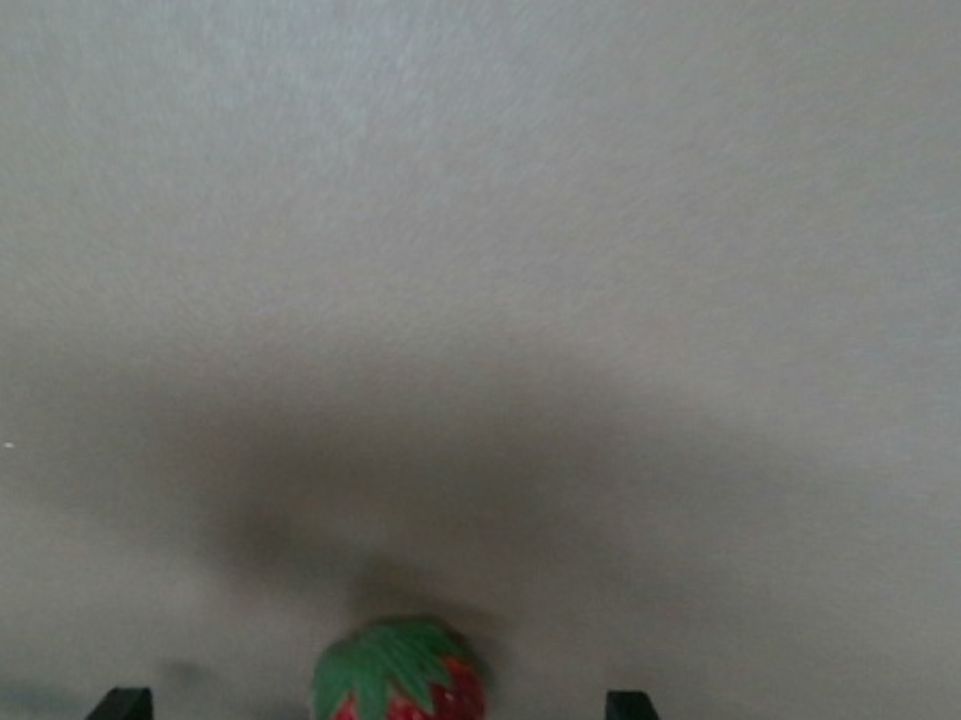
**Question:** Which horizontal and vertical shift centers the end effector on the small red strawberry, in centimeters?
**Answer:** 0.4 to the right, then 1.3 up

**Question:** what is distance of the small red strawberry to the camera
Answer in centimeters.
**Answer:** 14.6

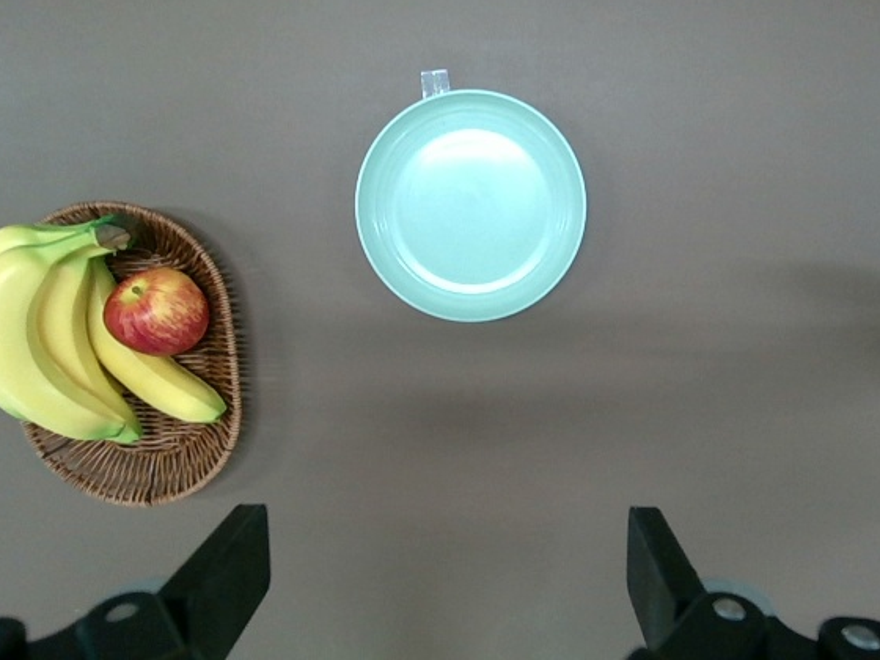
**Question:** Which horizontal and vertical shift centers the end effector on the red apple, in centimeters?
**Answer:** 26.0 to the left, then 1.9 up

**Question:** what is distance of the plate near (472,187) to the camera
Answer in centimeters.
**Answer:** 53.8

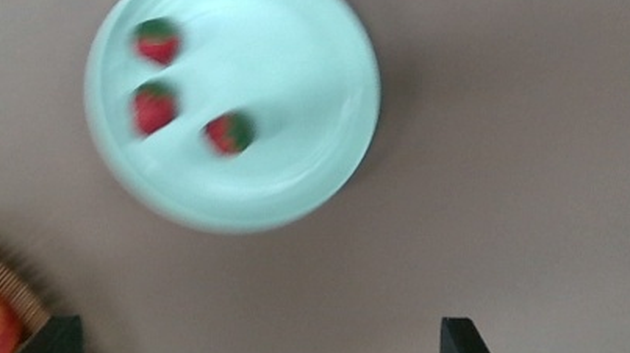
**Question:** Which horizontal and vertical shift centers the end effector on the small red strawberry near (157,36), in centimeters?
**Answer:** 8.8 to the left, then 8.5 up

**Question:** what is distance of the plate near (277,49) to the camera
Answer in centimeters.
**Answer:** 42.6

